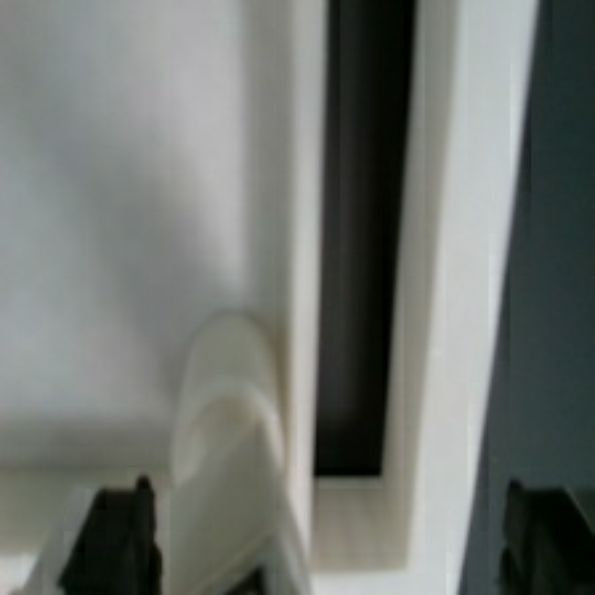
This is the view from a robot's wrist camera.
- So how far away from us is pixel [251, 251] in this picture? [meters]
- 0.137 meters
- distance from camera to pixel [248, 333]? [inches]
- 5.4 inches
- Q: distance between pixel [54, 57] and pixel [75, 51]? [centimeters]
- 0.6 centimeters
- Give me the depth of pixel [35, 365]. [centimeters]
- 13.6 centimeters
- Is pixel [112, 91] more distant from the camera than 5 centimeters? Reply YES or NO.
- YES
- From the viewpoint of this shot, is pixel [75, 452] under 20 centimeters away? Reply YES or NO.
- YES
